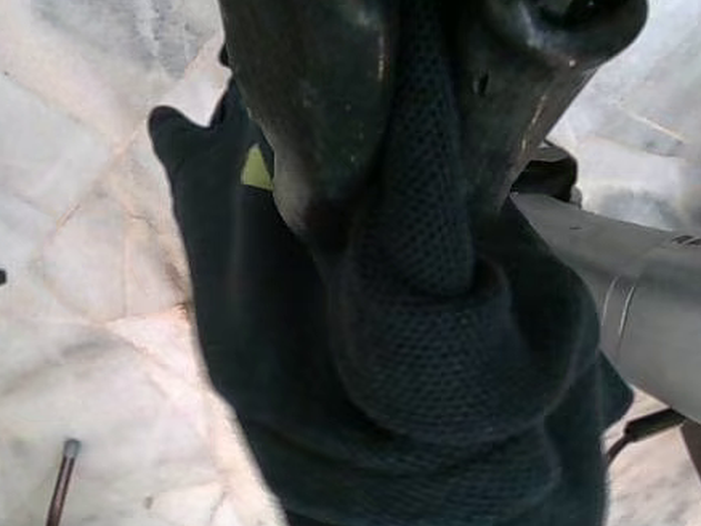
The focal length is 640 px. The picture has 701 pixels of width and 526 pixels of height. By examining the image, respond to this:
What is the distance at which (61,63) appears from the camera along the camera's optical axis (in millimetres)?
821

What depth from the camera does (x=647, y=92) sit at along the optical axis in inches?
35.13

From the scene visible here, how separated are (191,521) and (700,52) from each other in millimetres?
1174

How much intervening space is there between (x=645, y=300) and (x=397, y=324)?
0.286 m

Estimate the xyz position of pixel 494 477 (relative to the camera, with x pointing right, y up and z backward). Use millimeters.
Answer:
(15, -23, -68)

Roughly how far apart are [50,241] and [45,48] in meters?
0.271

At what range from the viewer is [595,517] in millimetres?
84

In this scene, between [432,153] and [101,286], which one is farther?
[101,286]

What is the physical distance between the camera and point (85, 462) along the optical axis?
3.751 feet

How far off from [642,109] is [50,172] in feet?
2.702

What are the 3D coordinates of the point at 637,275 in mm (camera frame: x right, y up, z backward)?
(143, -6, -322)

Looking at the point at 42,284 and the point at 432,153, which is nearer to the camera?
the point at 432,153

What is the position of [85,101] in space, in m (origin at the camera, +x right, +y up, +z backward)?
(-0.347, 0.211, -0.845)

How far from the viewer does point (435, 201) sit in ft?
0.200

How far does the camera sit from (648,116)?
35.73 inches

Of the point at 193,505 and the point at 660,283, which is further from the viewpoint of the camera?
the point at 193,505

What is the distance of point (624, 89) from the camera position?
0.889m

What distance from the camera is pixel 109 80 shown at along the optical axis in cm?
83.7

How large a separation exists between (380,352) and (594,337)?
31mm

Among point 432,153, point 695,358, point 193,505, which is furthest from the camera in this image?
point 193,505

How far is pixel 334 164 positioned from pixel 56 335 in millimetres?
1059

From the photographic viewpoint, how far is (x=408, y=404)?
0.205ft

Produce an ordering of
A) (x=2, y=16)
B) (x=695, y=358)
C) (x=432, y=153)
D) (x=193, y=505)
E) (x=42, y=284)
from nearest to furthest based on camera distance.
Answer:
(x=432, y=153) < (x=695, y=358) < (x=2, y=16) < (x=42, y=284) < (x=193, y=505)
